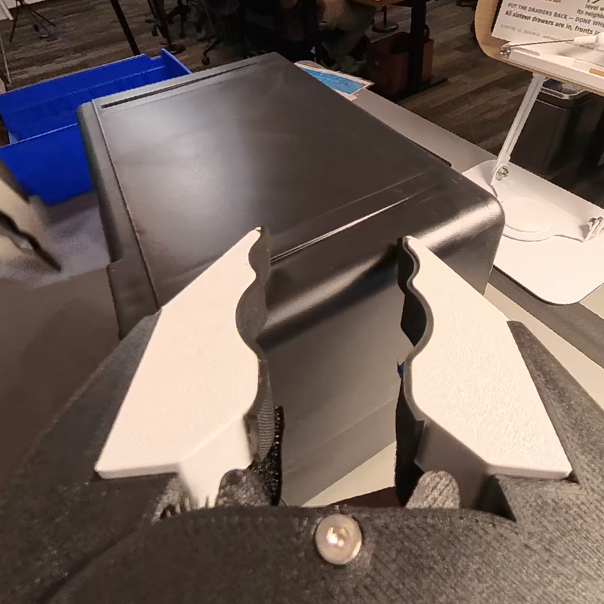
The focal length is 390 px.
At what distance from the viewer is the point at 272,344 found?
0.14 metres

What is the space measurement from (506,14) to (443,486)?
0.50m

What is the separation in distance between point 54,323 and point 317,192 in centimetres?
39.6

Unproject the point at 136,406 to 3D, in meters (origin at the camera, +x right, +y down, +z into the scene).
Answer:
(-0.030, 0.019, 0.076)

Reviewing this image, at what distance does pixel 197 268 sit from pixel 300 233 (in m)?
0.04

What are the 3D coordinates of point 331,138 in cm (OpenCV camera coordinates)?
(1.7, -9.2, 21.0)

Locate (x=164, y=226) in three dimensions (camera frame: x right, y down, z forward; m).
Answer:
(-0.061, -0.035, 0.180)

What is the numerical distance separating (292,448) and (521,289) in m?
0.30

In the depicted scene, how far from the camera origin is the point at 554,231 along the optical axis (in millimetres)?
413

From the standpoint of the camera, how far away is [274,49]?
2.29m

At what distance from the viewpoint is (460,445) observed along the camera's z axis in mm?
66

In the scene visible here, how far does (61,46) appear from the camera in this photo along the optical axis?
14.056ft

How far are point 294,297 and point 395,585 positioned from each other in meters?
0.10

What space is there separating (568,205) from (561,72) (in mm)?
163

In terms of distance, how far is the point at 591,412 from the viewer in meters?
0.07

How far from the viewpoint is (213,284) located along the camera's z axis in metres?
0.11

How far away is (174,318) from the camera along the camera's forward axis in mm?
96

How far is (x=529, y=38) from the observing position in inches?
14.26
